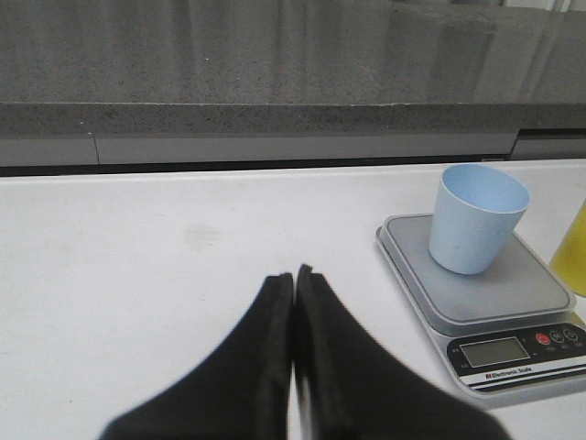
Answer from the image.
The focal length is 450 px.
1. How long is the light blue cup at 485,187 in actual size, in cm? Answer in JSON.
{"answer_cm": 10.0}
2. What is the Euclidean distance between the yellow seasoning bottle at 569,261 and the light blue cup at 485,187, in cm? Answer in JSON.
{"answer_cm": 13.6}
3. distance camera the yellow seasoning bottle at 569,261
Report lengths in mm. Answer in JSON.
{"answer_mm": 460}
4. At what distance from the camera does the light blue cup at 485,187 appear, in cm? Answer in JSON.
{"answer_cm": 41.4}
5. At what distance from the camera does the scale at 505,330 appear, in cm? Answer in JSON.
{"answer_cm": 38.7}
